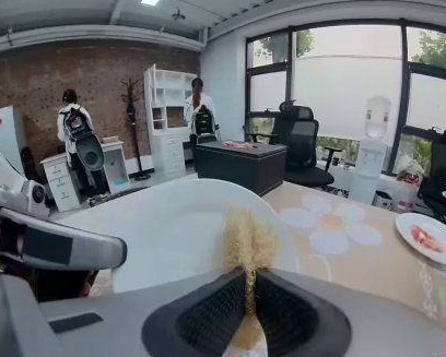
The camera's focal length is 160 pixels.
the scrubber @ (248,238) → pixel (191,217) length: 2.7 inches.
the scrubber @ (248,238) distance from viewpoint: 4.0 inches.
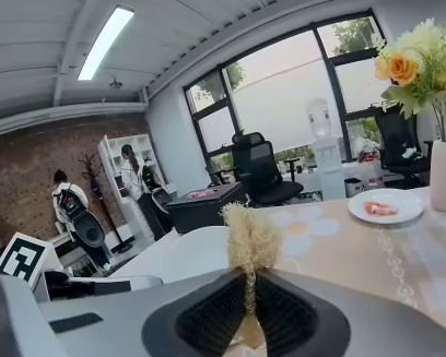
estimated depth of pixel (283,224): 13.2 inches.
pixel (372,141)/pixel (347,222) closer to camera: Pixel (347,222).
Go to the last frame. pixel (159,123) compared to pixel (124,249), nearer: Pixel (124,249).
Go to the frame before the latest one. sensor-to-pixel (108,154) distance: 91.7 inches.
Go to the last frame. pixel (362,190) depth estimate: 62.8 inches.
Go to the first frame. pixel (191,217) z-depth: 6.0 inches.
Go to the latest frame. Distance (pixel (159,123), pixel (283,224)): 150.2 inches.
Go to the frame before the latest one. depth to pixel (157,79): 107.5 inches.
